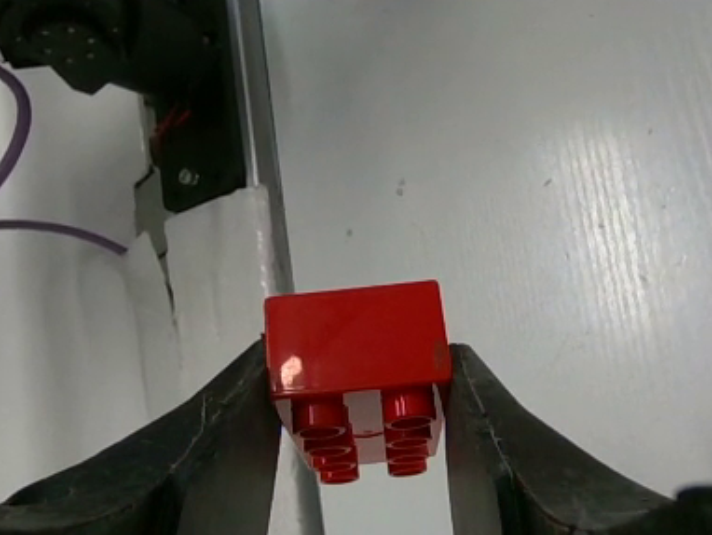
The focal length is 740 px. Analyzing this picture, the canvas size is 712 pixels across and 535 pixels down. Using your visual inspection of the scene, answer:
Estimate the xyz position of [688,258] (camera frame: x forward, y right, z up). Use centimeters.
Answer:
(29.6, 13.8, 0.4)

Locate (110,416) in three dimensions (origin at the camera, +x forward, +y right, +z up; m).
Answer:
(0.542, -0.179, -0.109)

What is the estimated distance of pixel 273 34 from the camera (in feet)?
1.526

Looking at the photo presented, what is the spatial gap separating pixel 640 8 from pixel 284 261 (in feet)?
0.784

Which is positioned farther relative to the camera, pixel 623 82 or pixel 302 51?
pixel 302 51

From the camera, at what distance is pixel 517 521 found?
6.4 centimetres

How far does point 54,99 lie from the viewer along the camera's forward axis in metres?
0.627

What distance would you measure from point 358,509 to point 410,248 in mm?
140

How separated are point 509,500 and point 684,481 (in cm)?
25.6

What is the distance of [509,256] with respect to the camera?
34.7 centimetres

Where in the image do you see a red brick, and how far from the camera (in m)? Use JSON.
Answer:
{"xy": [356, 355], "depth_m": 0.124}

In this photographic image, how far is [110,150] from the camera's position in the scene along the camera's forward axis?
57.2 cm

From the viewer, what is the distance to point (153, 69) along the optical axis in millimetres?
450

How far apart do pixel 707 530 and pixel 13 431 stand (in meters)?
0.665

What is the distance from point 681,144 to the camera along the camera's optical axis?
302mm

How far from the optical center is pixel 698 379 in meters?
0.289

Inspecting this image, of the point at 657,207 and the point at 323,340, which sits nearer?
the point at 323,340
